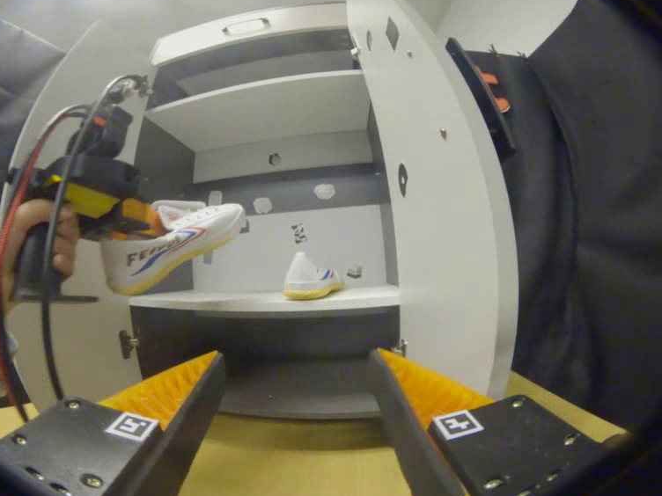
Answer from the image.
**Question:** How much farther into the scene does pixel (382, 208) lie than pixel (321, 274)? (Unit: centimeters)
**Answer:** 20 cm.

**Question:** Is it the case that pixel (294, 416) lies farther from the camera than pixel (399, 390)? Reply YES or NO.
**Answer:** YES.

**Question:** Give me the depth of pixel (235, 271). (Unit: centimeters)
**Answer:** 68 cm.

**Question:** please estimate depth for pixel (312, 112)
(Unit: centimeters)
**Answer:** 58 cm.

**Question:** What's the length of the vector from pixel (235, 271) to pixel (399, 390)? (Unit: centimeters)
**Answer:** 64 cm.

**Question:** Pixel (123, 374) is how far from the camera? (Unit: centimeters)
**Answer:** 34 cm.

